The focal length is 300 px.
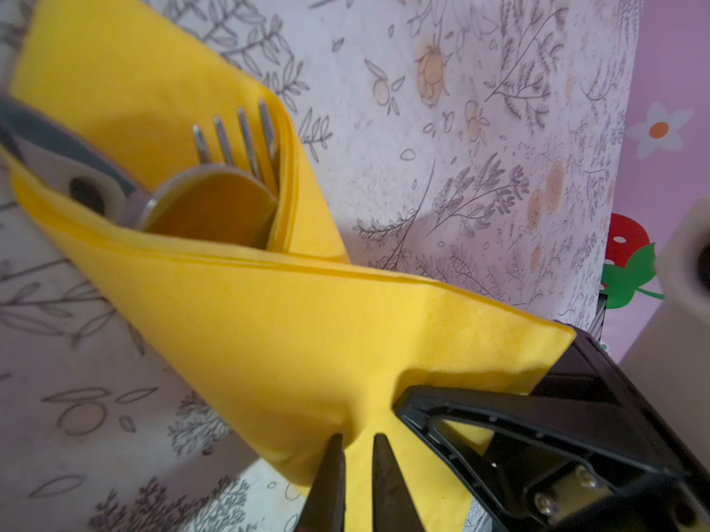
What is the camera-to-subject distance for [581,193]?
0.959 ft

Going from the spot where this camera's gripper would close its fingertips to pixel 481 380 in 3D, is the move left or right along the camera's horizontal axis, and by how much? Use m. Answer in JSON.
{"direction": "right", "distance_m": 0.048}

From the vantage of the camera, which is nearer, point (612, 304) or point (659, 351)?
point (659, 351)

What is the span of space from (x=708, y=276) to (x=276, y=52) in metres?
0.142

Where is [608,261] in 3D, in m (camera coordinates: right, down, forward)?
(0.415, -0.007, 0.478)

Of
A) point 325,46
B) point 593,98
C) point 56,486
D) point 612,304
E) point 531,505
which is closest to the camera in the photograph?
point 56,486

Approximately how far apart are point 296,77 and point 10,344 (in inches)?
3.28

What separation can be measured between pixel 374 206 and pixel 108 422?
9.4 cm

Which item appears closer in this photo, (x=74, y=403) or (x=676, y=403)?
(x=74, y=403)

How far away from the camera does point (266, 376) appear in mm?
77

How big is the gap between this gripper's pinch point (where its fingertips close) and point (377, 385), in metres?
0.020

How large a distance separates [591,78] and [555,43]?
0.313ft

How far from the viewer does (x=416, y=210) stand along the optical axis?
0.128 meters

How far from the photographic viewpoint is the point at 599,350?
13.8cm

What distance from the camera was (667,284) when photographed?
3.83 inches

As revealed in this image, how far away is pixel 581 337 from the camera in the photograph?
14.1cm

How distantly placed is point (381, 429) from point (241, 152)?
0.323 ft

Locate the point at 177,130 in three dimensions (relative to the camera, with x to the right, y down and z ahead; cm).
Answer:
(-3.9, -2.7, 6.7)

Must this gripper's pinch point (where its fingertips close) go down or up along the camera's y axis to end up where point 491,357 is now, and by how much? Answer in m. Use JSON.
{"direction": "up", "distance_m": 0.022}

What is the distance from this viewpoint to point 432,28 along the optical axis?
11.7cm

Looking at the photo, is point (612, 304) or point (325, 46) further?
point (612, 304)

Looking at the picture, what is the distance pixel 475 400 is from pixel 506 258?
0.121 meters

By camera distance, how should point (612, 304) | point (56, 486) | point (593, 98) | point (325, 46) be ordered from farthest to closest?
1. point (612, 304)
2. point (593, 98)
3. point (325, 46)
4. point (56, 486)

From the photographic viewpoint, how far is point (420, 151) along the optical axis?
12.3 centimetres

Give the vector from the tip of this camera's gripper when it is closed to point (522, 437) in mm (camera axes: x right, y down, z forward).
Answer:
(58, 1, 9)

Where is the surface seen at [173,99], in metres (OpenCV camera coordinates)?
(-0.038, -0.033, 0.066)

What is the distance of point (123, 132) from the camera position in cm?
6.1
